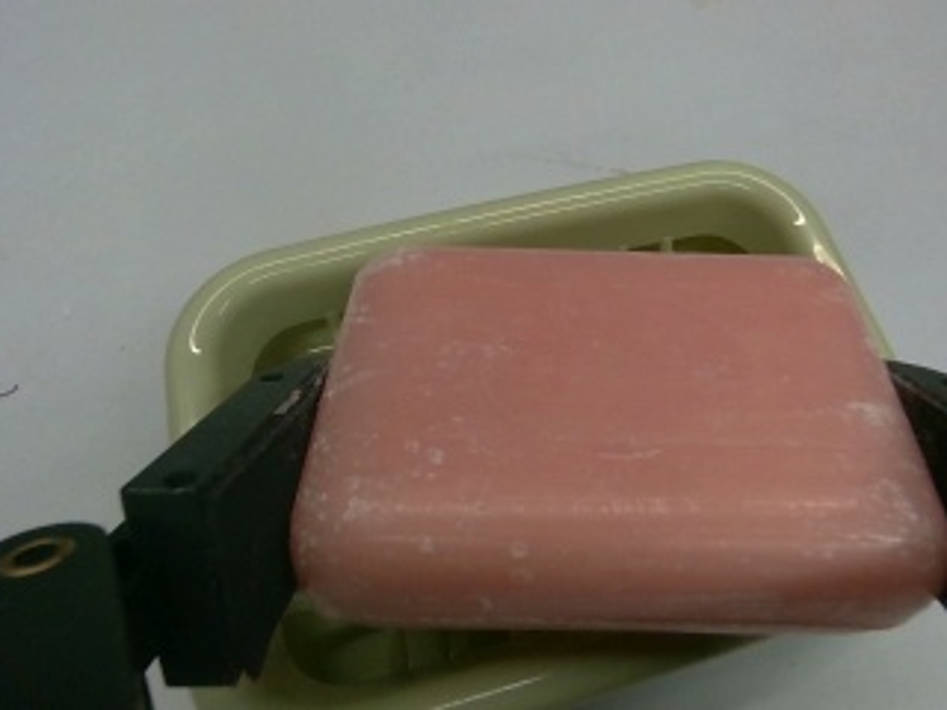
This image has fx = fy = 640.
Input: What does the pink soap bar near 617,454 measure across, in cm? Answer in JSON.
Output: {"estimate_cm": 4.9}
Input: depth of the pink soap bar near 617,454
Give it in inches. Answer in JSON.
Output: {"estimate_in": 2.8}
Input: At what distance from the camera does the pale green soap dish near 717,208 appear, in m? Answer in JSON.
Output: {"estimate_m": 0.128}
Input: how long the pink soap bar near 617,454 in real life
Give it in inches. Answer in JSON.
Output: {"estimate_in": 2.8}
